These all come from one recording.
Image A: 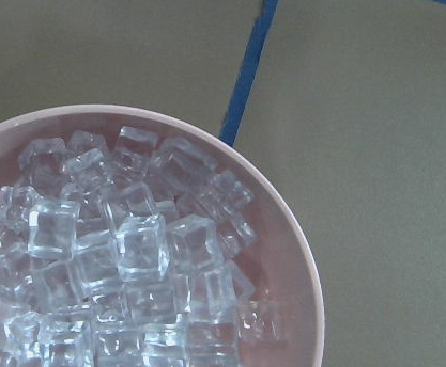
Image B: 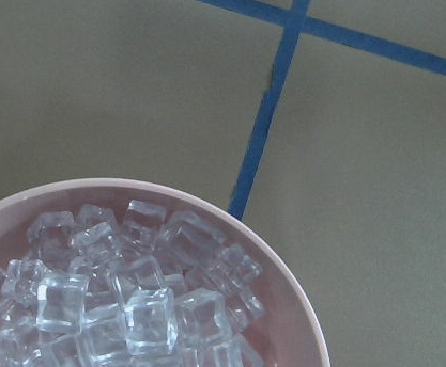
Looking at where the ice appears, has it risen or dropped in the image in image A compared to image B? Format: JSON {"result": "risen"}
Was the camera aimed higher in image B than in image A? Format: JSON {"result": "yes"}
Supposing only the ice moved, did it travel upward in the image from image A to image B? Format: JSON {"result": "no"}
